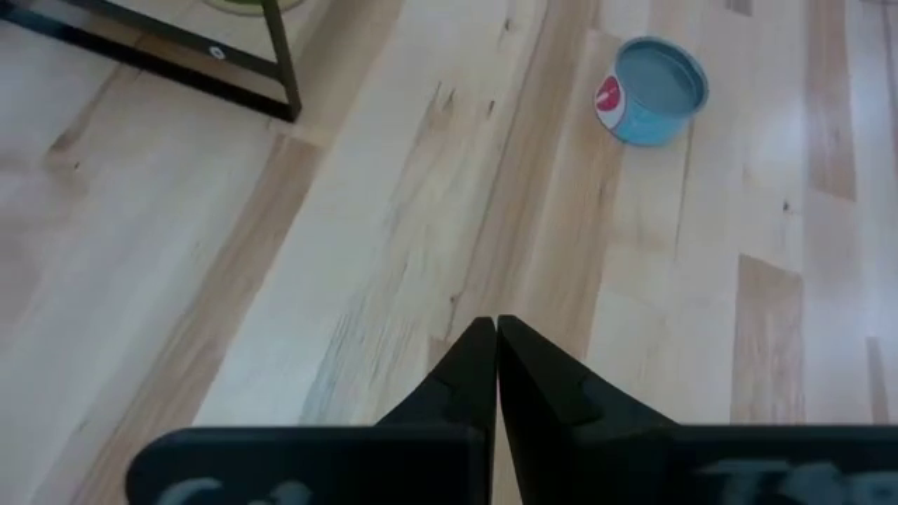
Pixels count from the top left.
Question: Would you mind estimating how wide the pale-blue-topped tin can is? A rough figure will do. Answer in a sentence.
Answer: From the image, the width of the pale-blue-topped tin can is estimated at 60mm.

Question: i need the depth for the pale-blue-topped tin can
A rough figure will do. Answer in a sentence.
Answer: The camera sees the pale-blue-topped tin can at a depth of 289mm.

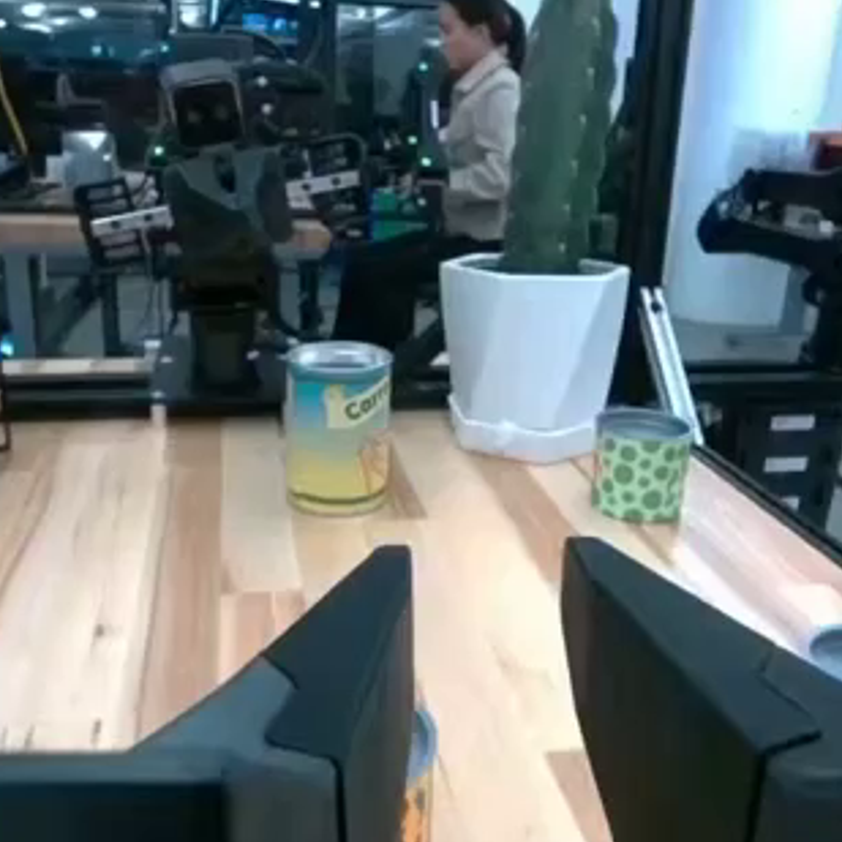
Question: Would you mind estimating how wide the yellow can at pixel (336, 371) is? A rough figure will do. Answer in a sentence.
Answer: From the image, the width of the yellow can at pixel (336, 371) is estimated at 62mm.

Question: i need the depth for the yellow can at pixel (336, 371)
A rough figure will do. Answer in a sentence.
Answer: The camera sees the yellow can at pixel (336, 371) at a depth of 538mm.

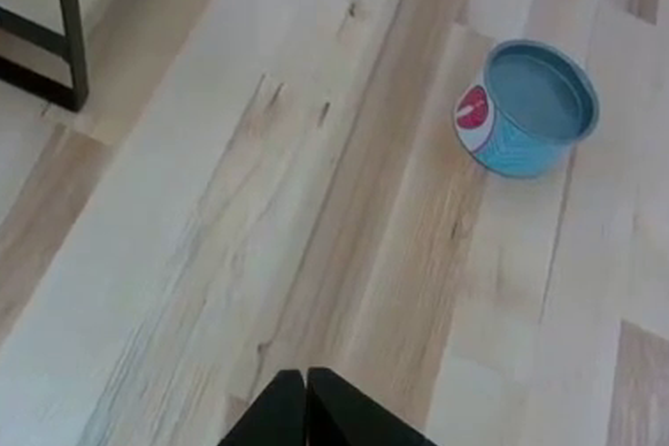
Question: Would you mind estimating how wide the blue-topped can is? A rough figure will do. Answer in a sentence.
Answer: From the image, the width of the blue-topped can is estimated at 58mm.

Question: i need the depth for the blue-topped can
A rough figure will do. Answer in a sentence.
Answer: The camera sees the blue-topped can at a depth of 293mm.

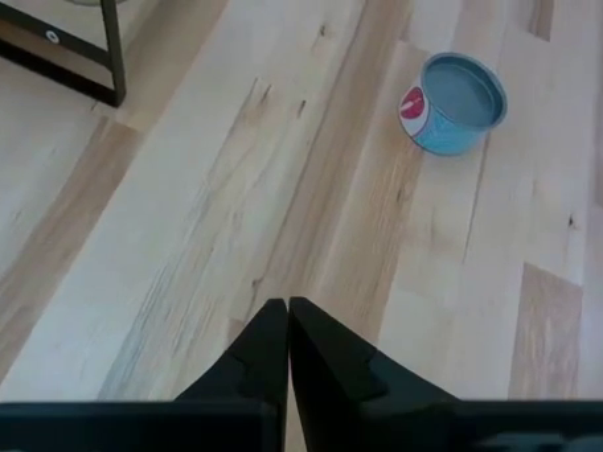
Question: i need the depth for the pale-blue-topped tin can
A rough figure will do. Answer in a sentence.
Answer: The camera sees the pale-blue-topped tin can at a depth of 293mm.

